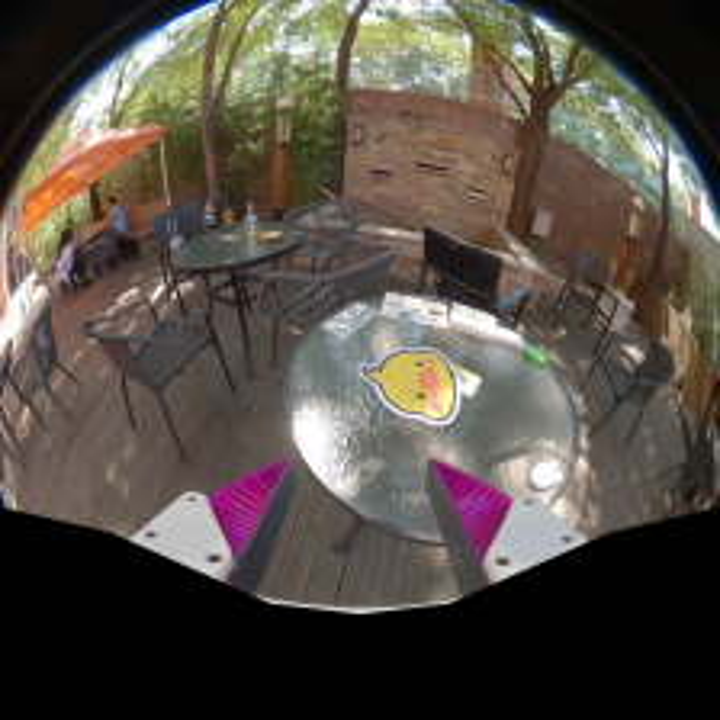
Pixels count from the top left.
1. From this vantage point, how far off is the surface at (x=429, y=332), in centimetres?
Approximately 78.4 centimetres.
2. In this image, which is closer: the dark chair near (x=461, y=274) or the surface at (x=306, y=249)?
The dark chair near (x=461, y=274).
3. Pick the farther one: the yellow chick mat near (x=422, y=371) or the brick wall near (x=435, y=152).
The brick wall.
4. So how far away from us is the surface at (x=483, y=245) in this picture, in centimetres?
Approximately 386.0 centimetres.
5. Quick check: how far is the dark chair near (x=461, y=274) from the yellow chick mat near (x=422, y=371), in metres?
Approximately 0.851 metres.
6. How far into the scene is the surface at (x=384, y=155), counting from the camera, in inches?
Approximately 130.9 inches.
